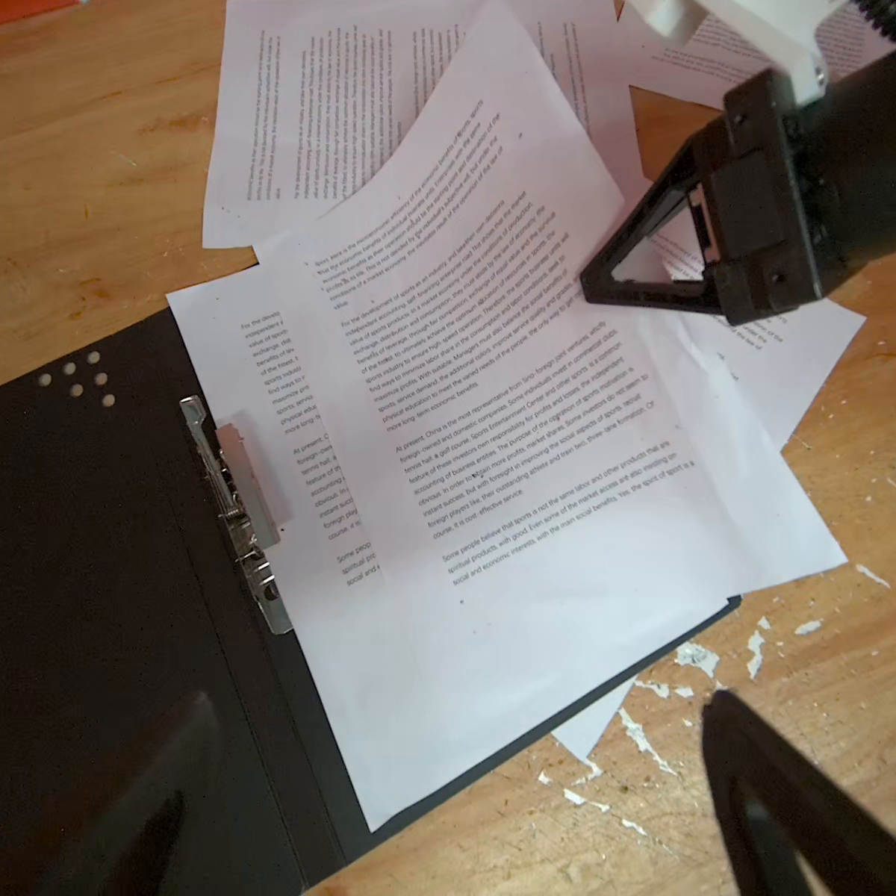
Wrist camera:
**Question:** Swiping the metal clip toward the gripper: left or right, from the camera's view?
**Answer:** right

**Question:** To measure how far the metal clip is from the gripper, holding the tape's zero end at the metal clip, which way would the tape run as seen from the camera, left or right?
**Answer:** right

